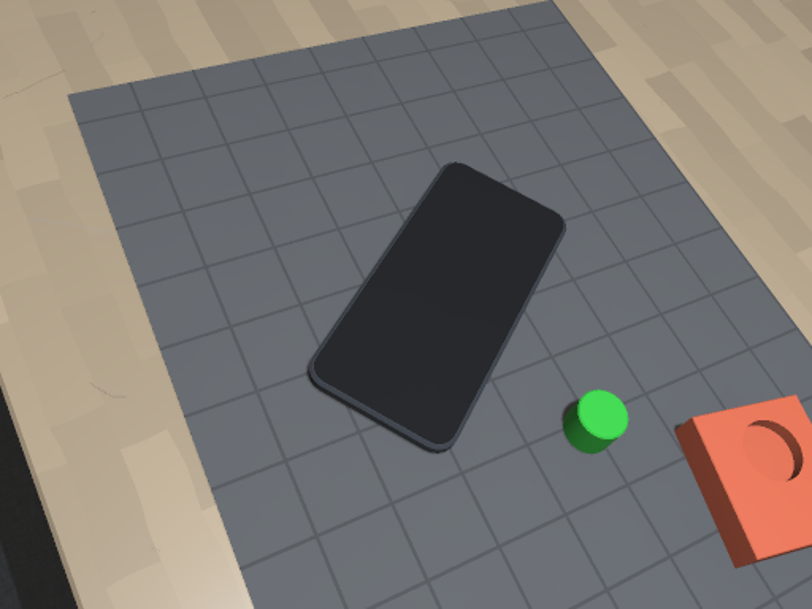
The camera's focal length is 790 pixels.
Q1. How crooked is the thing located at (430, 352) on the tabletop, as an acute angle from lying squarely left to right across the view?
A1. 62°

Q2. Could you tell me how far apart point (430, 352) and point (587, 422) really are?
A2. 79 mm

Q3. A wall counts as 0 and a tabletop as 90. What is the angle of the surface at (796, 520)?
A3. 90°

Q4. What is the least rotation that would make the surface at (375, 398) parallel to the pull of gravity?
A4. 90°

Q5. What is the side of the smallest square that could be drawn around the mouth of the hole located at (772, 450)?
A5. 30 mm

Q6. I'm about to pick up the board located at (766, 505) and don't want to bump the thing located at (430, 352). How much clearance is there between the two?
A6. 92 mm

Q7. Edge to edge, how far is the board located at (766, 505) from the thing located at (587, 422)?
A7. 33 mm

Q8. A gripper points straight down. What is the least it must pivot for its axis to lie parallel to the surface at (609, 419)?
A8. 90°

